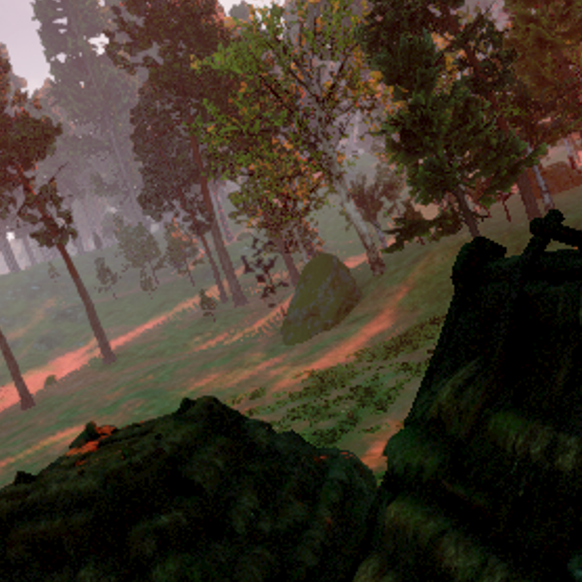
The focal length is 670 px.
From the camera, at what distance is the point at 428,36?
116ft

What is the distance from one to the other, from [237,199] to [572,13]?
2742 cm

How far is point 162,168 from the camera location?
7227cm

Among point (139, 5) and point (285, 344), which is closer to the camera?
point (285, 344)

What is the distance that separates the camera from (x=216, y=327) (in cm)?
6729

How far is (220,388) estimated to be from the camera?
41.9 metres

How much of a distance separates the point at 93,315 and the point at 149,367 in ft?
33.5

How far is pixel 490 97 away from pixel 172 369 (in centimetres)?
2900

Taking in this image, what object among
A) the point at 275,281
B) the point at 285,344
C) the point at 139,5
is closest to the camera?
the point at 285,344

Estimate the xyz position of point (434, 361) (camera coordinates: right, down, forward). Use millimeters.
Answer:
(1472, 780, 7612)

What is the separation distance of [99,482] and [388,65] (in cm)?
3134

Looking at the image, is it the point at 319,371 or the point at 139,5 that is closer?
the point at 319,371

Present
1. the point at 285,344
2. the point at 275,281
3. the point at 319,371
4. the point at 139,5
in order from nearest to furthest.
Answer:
the point at 319,371 → the point at 285,344 → the point at 139,5 → the point at 275,281

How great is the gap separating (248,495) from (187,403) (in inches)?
89.9

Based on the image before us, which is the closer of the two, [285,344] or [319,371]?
[319,371]

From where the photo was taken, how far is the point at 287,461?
39.9 ft

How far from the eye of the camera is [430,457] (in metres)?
6.66

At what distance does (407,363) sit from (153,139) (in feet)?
165

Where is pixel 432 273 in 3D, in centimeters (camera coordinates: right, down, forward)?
(849, -101, 4503)

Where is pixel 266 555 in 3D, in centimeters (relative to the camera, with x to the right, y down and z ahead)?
(-40, 375, 935)

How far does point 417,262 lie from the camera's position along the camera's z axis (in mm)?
48547

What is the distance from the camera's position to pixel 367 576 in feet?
21.6

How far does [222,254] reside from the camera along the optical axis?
238 ft
